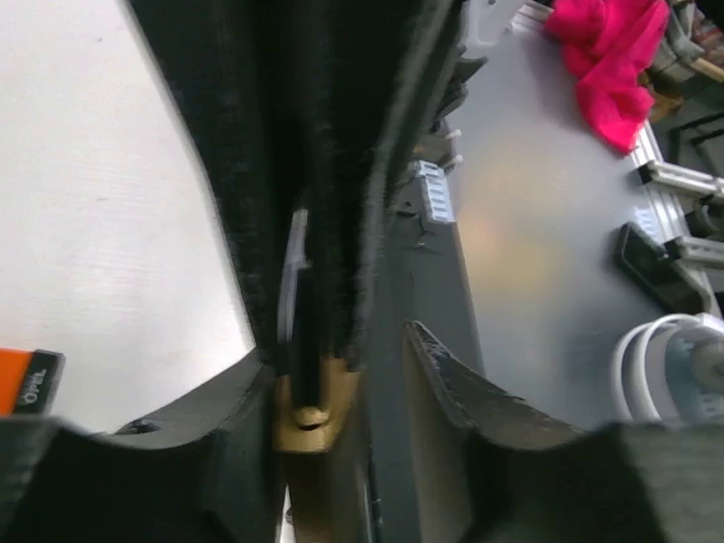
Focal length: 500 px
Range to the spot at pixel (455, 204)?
54.9 centimetres
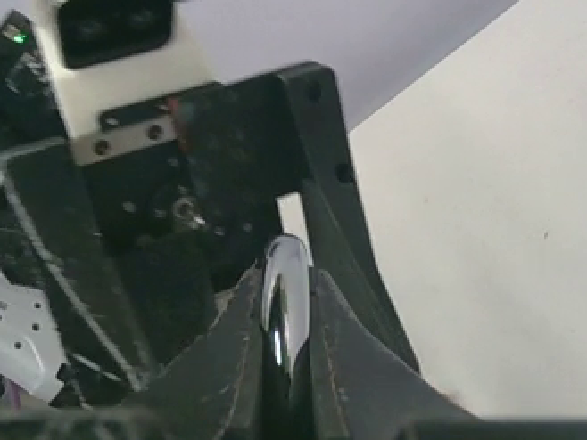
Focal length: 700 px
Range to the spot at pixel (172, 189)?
26.1 centimetres
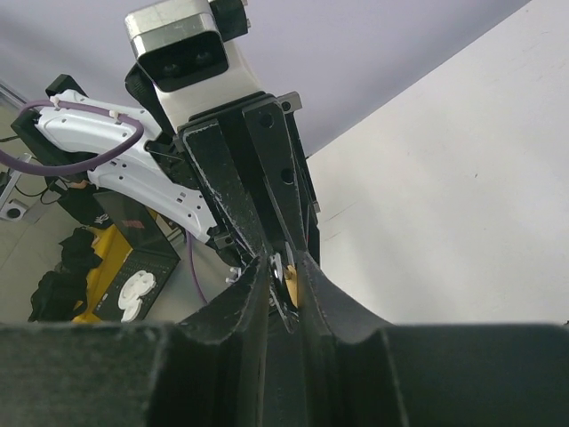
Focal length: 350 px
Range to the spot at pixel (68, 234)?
276.1 centimetres
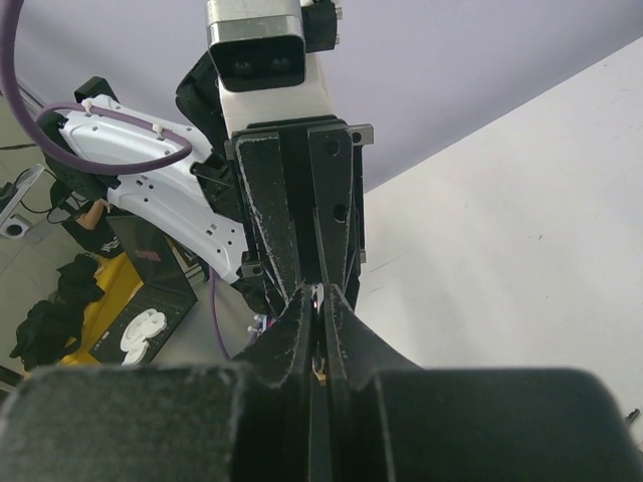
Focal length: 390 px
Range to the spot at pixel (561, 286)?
42.8 centimetres
